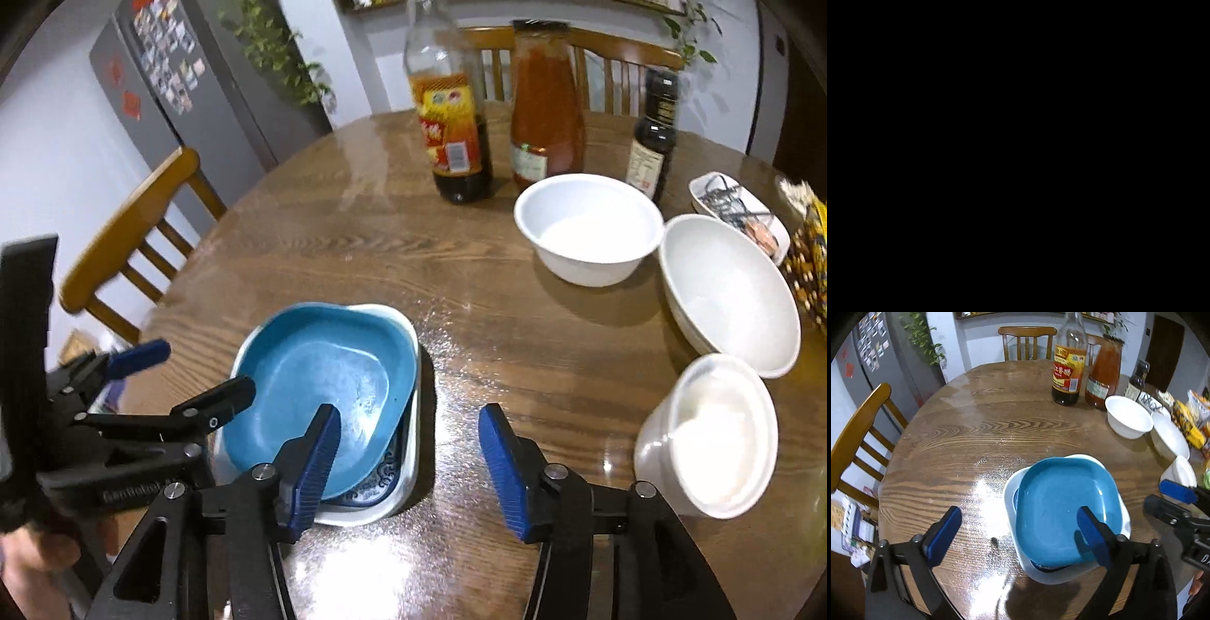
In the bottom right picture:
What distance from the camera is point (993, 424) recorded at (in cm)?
27.1

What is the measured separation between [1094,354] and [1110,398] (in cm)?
123.7

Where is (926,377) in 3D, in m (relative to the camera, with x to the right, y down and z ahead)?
(-0.778, -0.728, 0.826)

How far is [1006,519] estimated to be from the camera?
0.179 meters

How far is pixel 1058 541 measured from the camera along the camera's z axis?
0.146m

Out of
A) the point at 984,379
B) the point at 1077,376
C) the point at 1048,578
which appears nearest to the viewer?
the point at 1048,578

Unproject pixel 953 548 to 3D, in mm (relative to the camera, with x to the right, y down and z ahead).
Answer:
(-90, 109, 156)

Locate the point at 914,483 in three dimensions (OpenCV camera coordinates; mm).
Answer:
(-191, 29, 208)

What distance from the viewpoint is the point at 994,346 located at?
0.949m

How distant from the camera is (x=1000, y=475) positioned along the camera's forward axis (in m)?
0.213

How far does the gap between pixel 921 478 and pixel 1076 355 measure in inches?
13.89

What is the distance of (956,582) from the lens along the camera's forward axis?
0.429 ft

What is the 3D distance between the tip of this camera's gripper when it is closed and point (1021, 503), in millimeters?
32

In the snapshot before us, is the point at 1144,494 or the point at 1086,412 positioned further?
the point at 1086,412

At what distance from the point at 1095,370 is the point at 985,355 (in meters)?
1.252

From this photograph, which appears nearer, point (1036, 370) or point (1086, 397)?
point (1086, 397)

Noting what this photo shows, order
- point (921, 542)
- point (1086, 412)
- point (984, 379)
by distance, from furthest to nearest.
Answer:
point (984, 379) → point (1086, 412) → point (921, 542)

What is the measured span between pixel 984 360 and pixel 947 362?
354mm

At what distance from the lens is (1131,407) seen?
0.797 feet

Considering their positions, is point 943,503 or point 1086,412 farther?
point 1086,412

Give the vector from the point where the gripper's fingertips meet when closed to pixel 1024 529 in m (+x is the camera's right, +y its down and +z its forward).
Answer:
(0.004, 0.034, 0.019)

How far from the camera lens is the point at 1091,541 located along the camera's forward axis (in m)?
0.080

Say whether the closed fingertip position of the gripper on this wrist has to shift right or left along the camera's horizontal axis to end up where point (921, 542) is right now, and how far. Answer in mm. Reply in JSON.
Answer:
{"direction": "left", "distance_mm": 58}

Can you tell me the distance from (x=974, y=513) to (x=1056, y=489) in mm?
114

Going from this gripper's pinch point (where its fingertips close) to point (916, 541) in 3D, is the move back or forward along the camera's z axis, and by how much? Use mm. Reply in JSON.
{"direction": "back", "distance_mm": 71}

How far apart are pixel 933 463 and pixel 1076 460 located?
0.237m

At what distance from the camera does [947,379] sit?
3.497 ft
